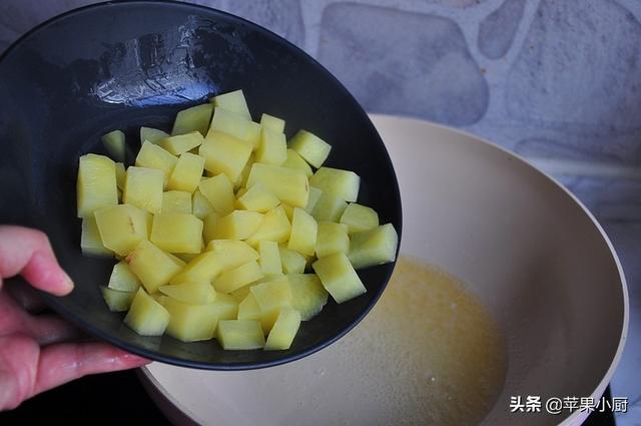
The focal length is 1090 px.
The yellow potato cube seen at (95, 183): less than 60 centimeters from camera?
Yes.
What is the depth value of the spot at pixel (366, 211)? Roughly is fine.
Depth: 52 centimeters.
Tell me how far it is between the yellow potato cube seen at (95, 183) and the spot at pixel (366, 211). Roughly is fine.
I'd say 13 centimeters.
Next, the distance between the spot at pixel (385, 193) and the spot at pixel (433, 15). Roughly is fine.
My estimate is 12 centimeters.
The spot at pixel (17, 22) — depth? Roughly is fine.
Approximately 59 centimeters.
